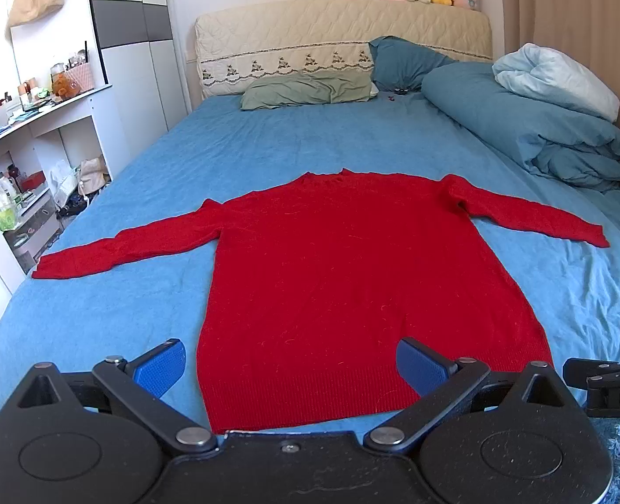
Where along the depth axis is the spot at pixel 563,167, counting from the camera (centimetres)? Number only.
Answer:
65.3
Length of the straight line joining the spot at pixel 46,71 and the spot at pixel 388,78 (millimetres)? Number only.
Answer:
1656
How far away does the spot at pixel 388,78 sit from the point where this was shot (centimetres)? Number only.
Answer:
153.6
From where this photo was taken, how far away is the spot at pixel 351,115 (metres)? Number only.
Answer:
1.187
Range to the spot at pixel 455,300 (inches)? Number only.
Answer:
15.3
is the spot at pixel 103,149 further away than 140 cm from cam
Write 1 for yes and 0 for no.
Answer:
0
